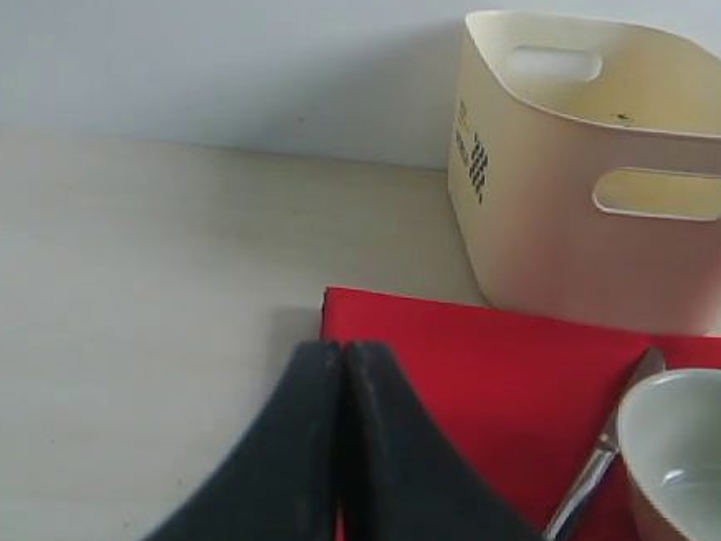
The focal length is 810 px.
> Does the camera see point (x=391, y=181) at a greater distance than point (x=533, y=282)?
1) Yes
2) No
1) Yes
> Does the camera see point (x=108, y=280) at a greater distance than point (x=103, y=518)?
1) Yes
2) No
1) Yes
> Does the camera see point (x=268, y=447) at a greater distance than point (x=364, y=303)?
1) No
2) Yes
1) No
> Tell me how far into the scene point (x=520, y=475) sits, measured from the camera.
1) 39.0 cm
2) 68.9 cm
1) 39.0 cm
